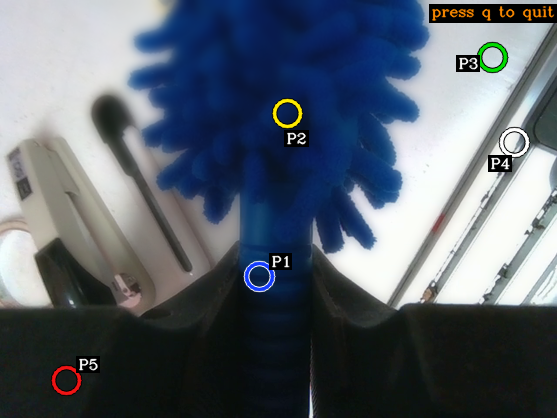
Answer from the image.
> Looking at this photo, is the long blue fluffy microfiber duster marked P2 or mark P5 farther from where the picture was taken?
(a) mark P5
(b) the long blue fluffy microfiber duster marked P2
(b)
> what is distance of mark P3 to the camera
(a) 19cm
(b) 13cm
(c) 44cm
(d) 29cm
(a)
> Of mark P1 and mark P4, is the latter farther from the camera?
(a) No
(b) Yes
(b)
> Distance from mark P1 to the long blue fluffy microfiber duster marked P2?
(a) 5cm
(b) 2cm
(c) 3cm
(a)
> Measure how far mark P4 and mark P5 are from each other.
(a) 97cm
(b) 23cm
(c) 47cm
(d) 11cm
(b)
